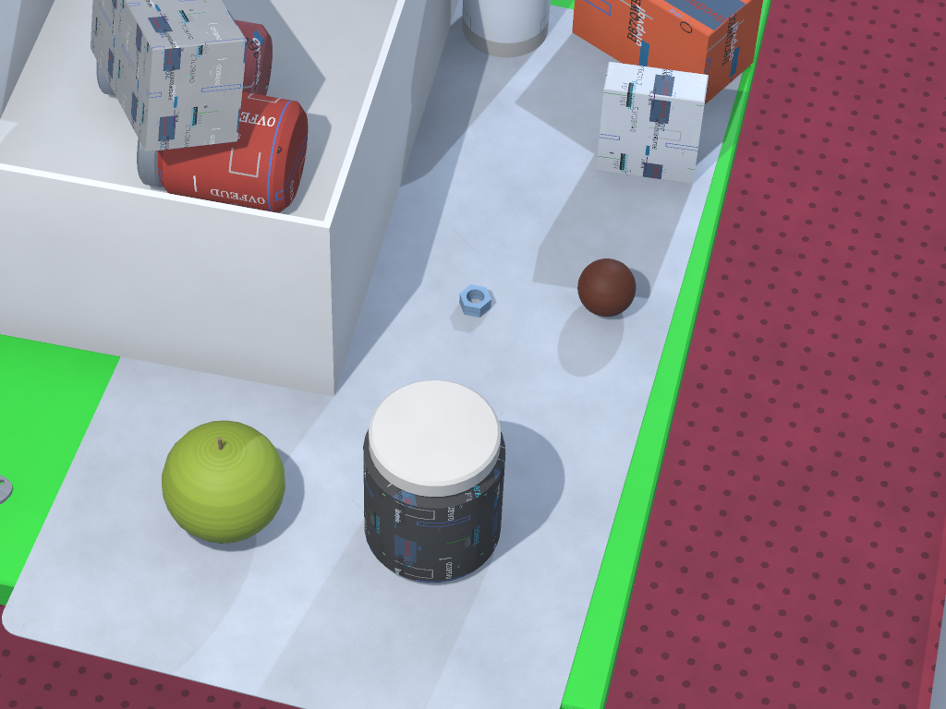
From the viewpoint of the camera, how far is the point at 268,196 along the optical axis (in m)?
1.701

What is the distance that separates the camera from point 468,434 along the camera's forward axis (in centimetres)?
150.0

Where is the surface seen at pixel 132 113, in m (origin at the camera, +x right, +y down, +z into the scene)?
(-0.227, -0.161, 1.653)

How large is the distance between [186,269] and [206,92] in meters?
0.127

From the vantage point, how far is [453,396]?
151.8cm

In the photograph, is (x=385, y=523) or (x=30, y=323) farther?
(x=30, y=323)

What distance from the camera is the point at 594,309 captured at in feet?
5.510

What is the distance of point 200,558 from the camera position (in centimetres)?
156.8

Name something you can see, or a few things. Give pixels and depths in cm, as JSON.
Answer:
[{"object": "nut", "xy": [475, 294], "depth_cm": 170.2}, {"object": "jar", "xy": [433, 481], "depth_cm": 147.8}]

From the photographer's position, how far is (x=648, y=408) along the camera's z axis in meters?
1.652

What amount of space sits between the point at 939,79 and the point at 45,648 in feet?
3.848

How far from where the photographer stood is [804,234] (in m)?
2.597

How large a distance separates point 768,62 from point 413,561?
4.415 feet

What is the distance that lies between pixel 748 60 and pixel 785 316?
716mm

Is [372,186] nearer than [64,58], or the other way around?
[372,186]

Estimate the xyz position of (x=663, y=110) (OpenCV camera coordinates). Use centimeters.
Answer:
(13.2, -17.0, 172.3)

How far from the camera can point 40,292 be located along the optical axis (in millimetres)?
1629

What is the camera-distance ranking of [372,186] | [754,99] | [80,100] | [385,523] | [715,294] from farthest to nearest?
[754,99] > [715,294] > [80,100] > [372,186] > [385,523]
